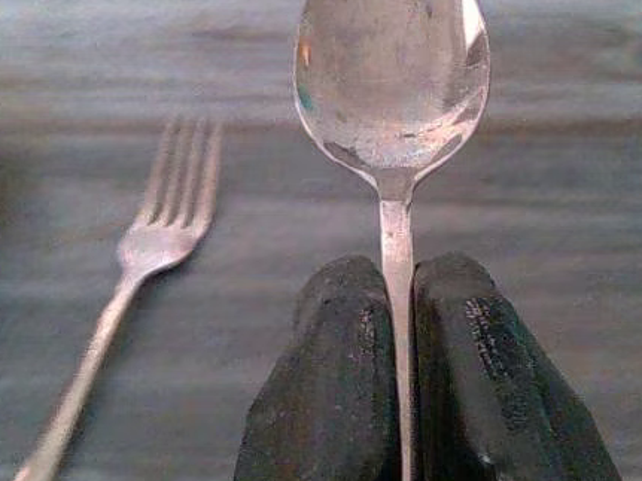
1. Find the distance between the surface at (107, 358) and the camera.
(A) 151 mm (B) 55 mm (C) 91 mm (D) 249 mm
(A) 151 mm
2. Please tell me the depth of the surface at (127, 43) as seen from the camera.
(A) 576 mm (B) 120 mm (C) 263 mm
(C) 263 mm
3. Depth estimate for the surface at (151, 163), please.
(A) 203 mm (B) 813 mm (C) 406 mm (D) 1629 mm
(A) 203 mm
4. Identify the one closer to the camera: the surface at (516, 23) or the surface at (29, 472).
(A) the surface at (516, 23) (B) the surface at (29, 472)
(B) the surface at (29, 472)
